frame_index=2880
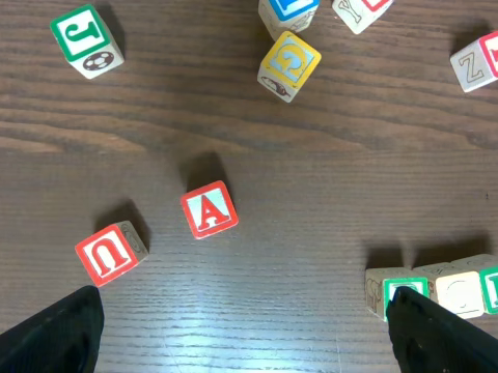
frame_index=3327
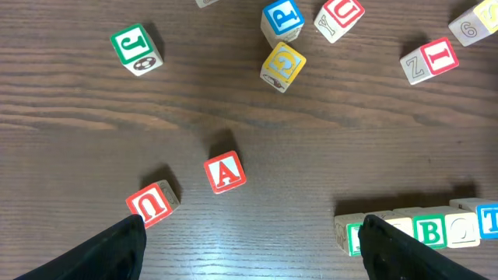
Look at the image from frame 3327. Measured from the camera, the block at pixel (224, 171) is 0.219 metres away.
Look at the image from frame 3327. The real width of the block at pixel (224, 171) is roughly 0.030 metres.
